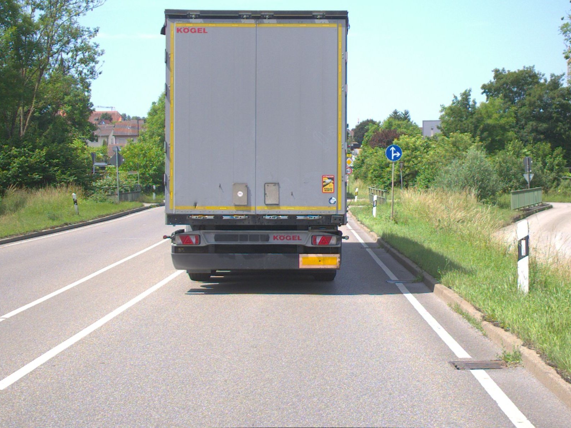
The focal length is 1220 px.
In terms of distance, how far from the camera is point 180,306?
52.6ft

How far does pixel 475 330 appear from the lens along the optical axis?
13.4m

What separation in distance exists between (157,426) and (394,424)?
1.56 metres

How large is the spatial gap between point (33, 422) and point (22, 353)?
3.34 meters

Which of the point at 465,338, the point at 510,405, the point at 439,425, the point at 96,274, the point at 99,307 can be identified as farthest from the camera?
the point at 96,274

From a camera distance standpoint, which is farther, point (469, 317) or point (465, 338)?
point (469, 317)

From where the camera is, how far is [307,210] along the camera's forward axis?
16.6 m

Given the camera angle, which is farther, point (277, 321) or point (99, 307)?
point (99, 307)

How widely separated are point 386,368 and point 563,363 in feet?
5.58

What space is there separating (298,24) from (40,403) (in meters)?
8.87

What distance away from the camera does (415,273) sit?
2241 centimetres

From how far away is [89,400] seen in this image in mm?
8873

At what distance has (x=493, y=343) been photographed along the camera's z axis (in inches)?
477

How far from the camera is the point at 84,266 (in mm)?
23531

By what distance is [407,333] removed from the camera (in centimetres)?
1308

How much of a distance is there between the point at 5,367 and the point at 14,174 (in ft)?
176

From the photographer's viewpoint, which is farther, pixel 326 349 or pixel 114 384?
pixel 326 349

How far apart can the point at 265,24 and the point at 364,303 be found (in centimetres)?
398

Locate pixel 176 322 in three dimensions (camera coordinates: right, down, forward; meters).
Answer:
(-1.25, 1.24, 14.10)

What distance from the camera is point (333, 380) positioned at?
9.91 m

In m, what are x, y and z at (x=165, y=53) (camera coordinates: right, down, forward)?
(-1.63, -2.17, 16.60)

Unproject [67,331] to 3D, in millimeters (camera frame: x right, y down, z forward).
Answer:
(-2324, 1252, 13099)

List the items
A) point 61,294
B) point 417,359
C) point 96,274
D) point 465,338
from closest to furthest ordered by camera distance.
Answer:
point 417,359, point 465,338, point 61,294, point 96,274
